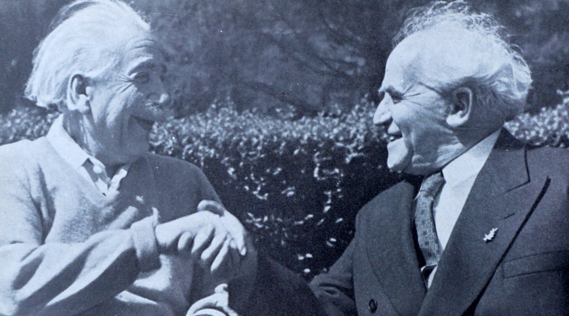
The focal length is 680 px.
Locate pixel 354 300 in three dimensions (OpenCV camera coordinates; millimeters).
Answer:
(355, 724, 3457)

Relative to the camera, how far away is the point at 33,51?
11.6 feet

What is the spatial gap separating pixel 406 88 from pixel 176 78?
1.20m

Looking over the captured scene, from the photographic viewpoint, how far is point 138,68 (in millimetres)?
3480

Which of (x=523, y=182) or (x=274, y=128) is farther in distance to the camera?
(x=274, y=128)

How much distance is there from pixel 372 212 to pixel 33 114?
72.2 inches

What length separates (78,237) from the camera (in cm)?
334

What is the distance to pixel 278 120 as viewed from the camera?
3.73 metres

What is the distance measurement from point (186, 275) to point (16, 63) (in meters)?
1.43

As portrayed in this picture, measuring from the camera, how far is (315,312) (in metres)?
3.49

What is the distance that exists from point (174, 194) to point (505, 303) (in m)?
1.70

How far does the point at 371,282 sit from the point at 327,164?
693 mm

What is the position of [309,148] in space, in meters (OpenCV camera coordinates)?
(0.13, -0.05, 3.71)

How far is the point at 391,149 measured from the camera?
3.54 meters

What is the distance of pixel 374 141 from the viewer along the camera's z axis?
3.65 m

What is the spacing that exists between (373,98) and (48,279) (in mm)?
1879

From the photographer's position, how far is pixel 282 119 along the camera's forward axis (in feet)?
12.2

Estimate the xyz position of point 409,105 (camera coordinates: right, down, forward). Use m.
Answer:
(0.63, -0.26, 3.40)

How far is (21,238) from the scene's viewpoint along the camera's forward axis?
3291 mm
